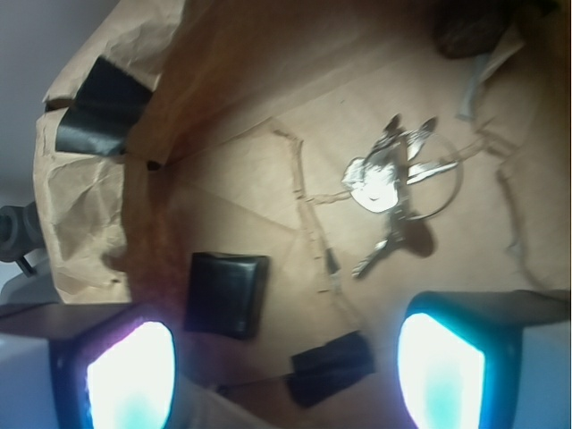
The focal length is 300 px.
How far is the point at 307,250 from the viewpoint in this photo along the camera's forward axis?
180 mm

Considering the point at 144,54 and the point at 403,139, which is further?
the point at 403,139

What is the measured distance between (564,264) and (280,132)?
0.178m

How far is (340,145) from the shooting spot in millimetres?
180

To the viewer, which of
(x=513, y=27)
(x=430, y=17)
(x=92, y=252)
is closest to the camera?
(x=92, y=252)

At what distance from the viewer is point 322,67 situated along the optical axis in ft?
0.595

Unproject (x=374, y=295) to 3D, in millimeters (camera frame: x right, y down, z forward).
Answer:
(59, 44, 169)

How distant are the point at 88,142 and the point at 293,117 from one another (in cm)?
12.3

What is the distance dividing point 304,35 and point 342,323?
0.172 metres

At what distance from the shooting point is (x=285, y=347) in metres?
0.177

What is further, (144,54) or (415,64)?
(415,64)

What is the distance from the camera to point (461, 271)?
0.158 meters

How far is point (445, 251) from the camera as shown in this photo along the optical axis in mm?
161

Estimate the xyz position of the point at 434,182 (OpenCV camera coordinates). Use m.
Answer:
(0.092, -0.020, 0.164)

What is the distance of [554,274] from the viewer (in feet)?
0.468

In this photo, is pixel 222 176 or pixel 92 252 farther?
pixel 222 176

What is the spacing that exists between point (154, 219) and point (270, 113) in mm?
105

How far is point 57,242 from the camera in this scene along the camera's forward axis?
0.310 ft

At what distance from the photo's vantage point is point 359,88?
0.177 metres

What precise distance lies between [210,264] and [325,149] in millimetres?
99

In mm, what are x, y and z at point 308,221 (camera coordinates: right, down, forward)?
(23, 2, 181)

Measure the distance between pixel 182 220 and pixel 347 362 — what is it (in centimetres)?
13.8

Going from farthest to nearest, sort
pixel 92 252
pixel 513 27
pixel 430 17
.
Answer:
pixel 430 17 → pixel 513 27 → pixel 92 252
